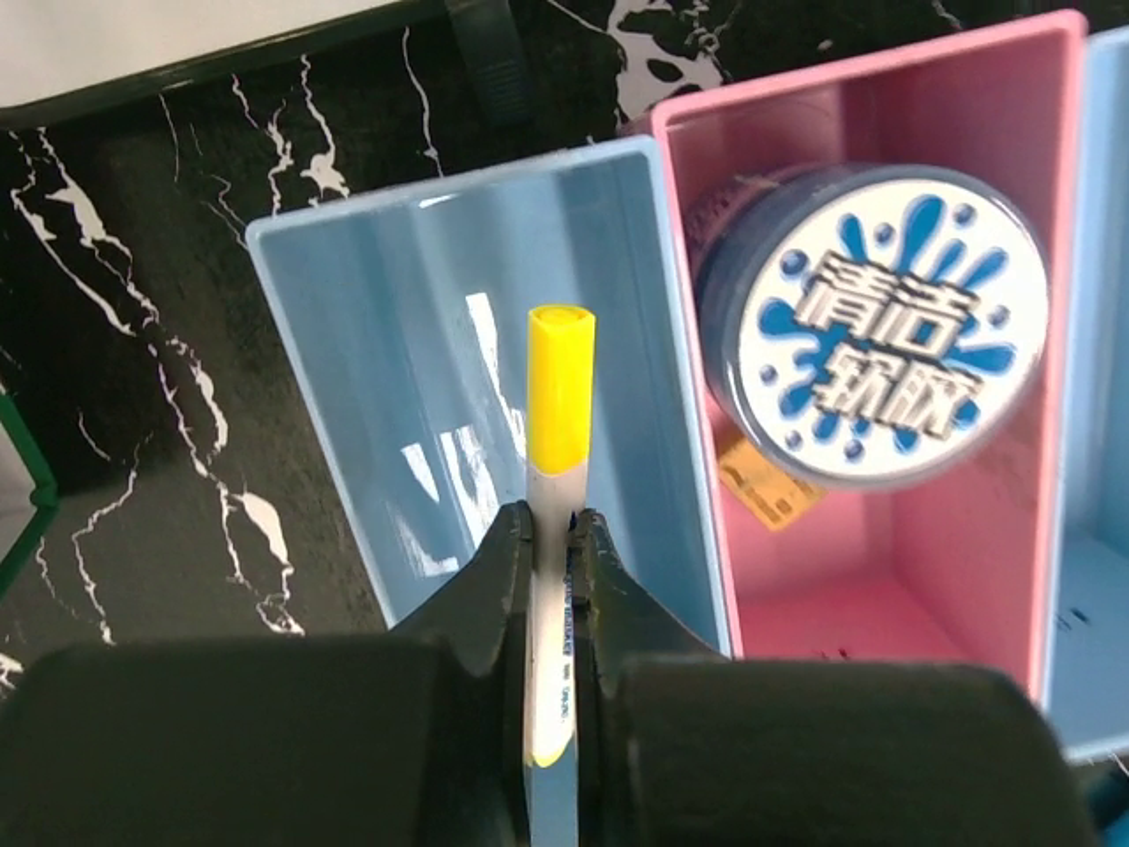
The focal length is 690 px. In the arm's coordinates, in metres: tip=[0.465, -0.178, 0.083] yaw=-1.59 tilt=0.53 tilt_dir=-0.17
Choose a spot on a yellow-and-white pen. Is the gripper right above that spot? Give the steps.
Yellow-and-white pen: pixel (561, 330)
Where the gripper would land: (558, 519)
Error right in the image ≈ -0.001 m
Error up in the image ≈ 0.046 m
Image right, in the arm's axes = (cos(yaw), sin(yaw)) = (cos(-1.59), sin(-1.59)) = (-0.019, -1.000)
Image up, in the arm's axes = (-sin(yaw), cos(yaw)) = (1.000, -0.019)
Move = error right * image right + error up * image up = -0.001 * (-0.019, -1.000) + 0.046 * (1.000, -0.019) = (0.046, 0.000) m
Target = tip + move = (0.465, -0.178) + (0.046, 0.000) = (0.511, -0.178) m
Length of the move = sqrt(0.046^2 + 0.000^2) = 0.046 m
Lined up (within 0.02 m)? 0.046 >= 0.02, so no
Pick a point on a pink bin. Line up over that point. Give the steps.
Pink bin: pixel (927, 572)
Where the gripper would land: (558, 519)
Error right in the image ≈ 0.116 m
Error up in the image ≈ -0.040 m
Image right, in the arm's axes = (cos(yaw), sin(yaw)) = (cos(-1.59), sin(-1.59)) = (-0.019, -1.000)
Image up, in the arm's axes = (-sin(yaw), cos(yaw)) = (1.000, -0.019)
Move = error right * image right + error up * image up = 0.116 * (-0.019, -1.000) + (-0.040) * (1.000, -0.019) = (-0.042, -0.115) m
Target = tip + move = (0.465, -0.178) + (-0.042, -0.115) = (0.423, -0.293) m
Length of the move = sqrt((-0.042)^2 + (-0.115)^2) = 0.122 m
Lined up before the move (within 0.02 m)? 0.122 >= 0.02, so no
